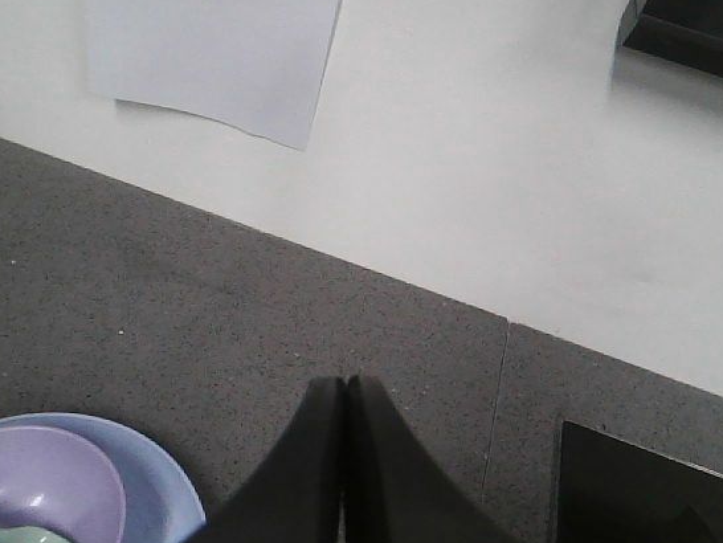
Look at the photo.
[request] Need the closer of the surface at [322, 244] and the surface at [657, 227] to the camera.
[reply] The surface at [657, 227].
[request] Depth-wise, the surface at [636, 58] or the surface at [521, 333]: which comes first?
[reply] The surface at [636, 58].
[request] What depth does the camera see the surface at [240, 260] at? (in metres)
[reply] 0.646 meters.
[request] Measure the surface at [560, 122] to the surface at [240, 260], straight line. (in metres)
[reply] 0.322 meters.
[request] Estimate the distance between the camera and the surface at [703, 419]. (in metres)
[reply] 0.617 meters.
